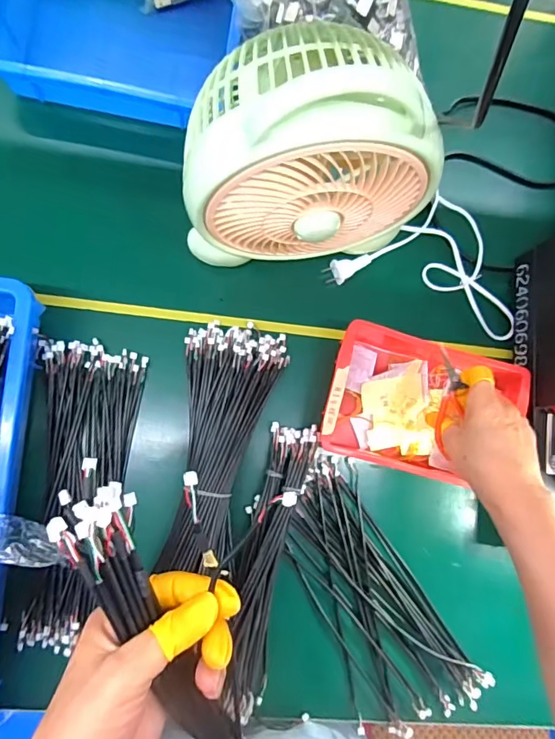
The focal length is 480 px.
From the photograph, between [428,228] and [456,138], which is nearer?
[428,228]

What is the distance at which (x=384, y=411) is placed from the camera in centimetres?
51.0

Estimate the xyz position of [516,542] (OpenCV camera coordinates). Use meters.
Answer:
(0.181, 0.131, 0.363)

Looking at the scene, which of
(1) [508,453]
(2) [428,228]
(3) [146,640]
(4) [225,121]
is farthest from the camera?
(2) [428,228]

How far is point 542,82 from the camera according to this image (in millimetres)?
589

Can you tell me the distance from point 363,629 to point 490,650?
0.140 meters

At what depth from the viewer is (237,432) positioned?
482 mm

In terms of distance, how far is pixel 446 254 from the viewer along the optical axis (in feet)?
1.759

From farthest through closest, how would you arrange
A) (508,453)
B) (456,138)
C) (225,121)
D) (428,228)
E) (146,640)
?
(456,138)
(428,228)
(508,453)
(225,121)
(146,640)

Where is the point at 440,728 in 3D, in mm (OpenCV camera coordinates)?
(256, 565, 755)

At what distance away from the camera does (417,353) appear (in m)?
0.518

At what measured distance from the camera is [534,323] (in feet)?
1.633

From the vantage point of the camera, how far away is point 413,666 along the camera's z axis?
496 millimetres

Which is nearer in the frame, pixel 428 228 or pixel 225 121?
pixel 225 121

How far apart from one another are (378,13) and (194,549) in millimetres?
559

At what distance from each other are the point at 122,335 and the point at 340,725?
480 millimetres

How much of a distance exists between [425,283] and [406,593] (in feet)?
1.090

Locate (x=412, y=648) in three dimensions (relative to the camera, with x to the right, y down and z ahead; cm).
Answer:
(13.9, 28.9, 49.6)

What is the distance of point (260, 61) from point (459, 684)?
0.590 m

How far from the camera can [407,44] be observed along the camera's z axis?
0.512m

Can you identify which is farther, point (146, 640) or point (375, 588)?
point (375, 588)

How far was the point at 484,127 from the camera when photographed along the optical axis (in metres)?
0.592

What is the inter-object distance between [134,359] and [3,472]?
155mm
